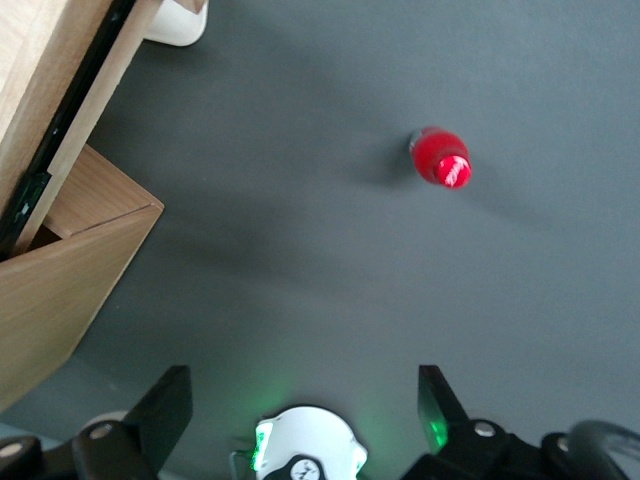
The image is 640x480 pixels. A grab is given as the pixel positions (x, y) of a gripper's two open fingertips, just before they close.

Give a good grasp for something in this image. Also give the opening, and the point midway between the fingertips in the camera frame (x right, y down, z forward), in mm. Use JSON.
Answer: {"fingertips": [[412, 178], [483, 145]], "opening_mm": 64, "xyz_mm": [106, -68, 334]}

